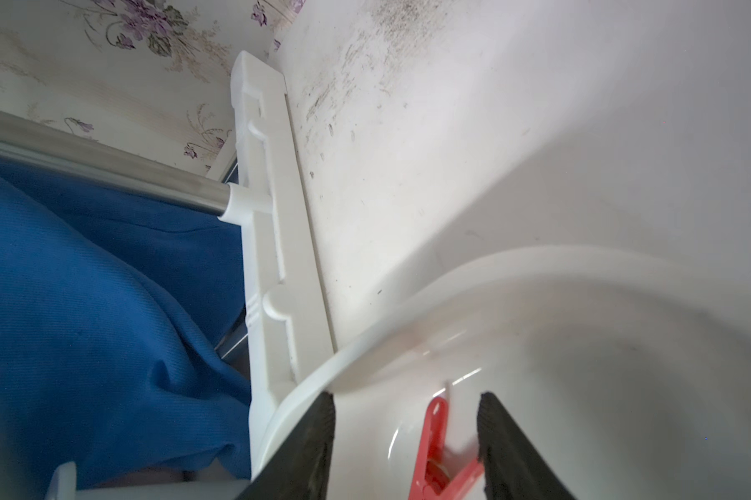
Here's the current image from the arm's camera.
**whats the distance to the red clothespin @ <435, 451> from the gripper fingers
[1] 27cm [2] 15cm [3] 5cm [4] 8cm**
[3]

